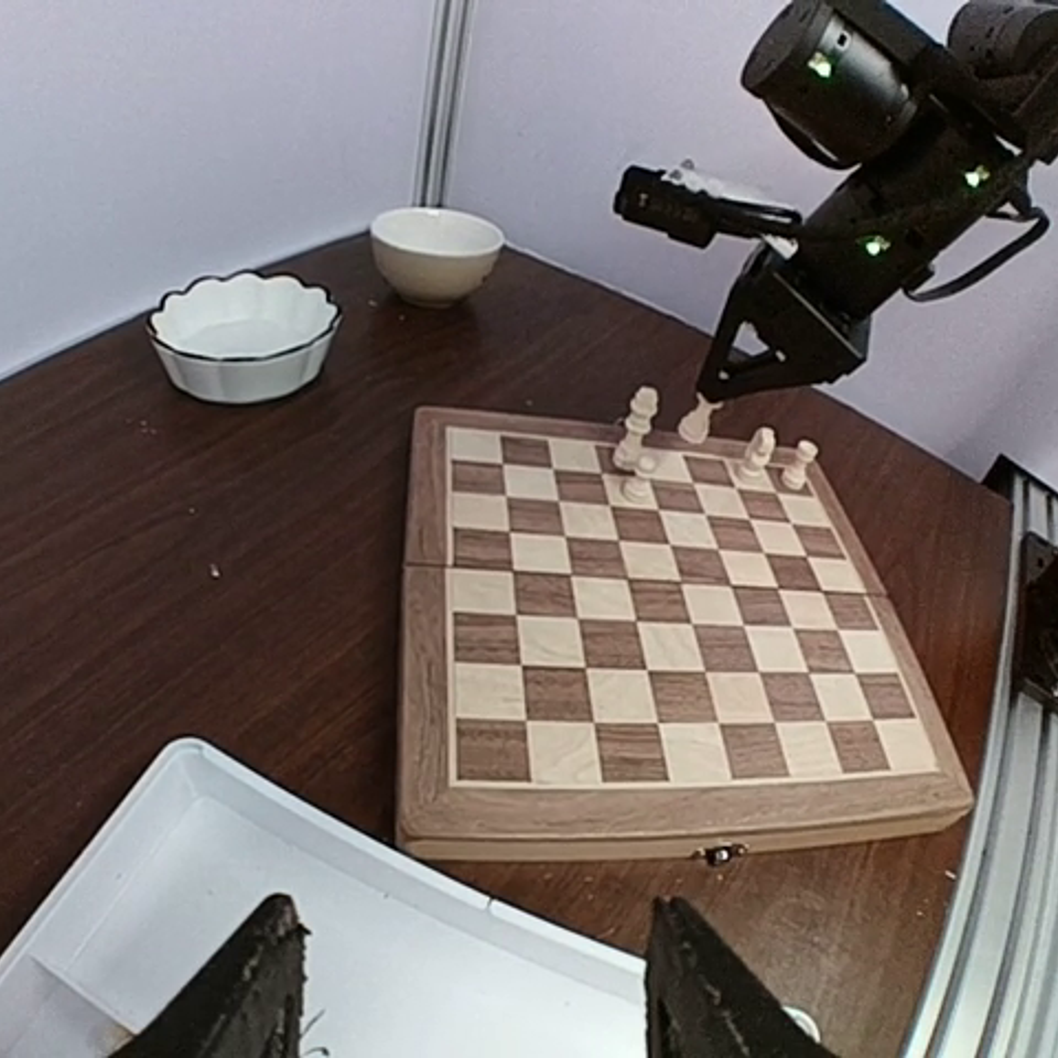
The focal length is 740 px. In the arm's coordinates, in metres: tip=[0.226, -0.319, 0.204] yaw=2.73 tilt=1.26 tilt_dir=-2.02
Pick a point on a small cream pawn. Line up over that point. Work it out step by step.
Small cream pawn: at (794, 474)
Going straight down, the gripper lands: below the image
Error right in the image ≈ 0.230 m
Error up in the image ≈ 0.345 m
Image right, in the arm's axes = (cos(yaw), sin(yaw)) = (cos(2.73), sin(2.73)) = (-0.916, 0.400)
Image up, in the arm's axes = (-sin(yaw), cos(yaw)) = (-0.400, -0.916)
Move = error right * image right + error up * image up = 0.230 * (-0.916, 0.400) + 0.345 * (-0.400, -0.916) = (-0.349, -0.224) m
Goal = tip + move = (0.226, -0.319) + (-0.349, -0.224) = (-0.123, -0.543) m
Length of the move = sqrt((-0.349)^2 + (-0.224)^2) = 0.415 m
Lined up to begin with (within 0.02 m)? 0.415 >= 0.02, so no
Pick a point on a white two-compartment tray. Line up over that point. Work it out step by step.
White two-compartment tray: at (428, 968)
Going straight down, the gripper lands: below the image
Error right in the image ≈ 0.005 m
Error up in the image ≈ 0.045 m
Image right, in the arm's axes = (cos(yaw), sin(yaw)) = (cos(2.73), sin(2.73)) = (-0.916, 0.400)
Image up, in the arm's axes = (-sin(yaw), cos(yaw)) = (-0.400, -0.916)
Move = error right * image right + error up * image up = 0.005 * (-0.916, 0.400) + 0.045 * (-0.400, -0.916) = (-0.023, -0.039) m
Goal = tip + move = (0.226, -0.319) + (-0.023, -0.039) = (0.203, -0.358) m
Length of the move = sqrt((-0.023)^2 + (-0.039)^2) = 0.045 m
Lined up to begin with (within 0.02 m)? 0.045 >= 0.02, so no
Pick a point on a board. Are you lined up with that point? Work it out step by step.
Board: at (666, 673)
Going straight down, the gripper lands: below the image
Error right in the image ≈ 0.110 m
Error up in the image ≈ 0.181 m
Image right, in the arm's axes = (cos(yaw), sin(yaw)) = (cos(2.73), sin(2.73)) = (-0.916, 0.400)
Image up, in the arm's axes = (-sin(yaw), cos(yaw)) = (-0.400, -0.916)
Move = error right * image right + error up * image up = 0.110 * (-0.916, 0.400) + 0.181 * (-0.400, -0.916) = (-0.173, -0.122) m
Goal = tip + move = (0.226, -0.319) + (-0.173, -0.122) = (0.053, -0.441) m
Length of the move = sqrt((-0.173)^2 + (-0.122)^2) = 0.212 m
Lined up (within 0.02 m)? 0.212 >= 0.02, so no
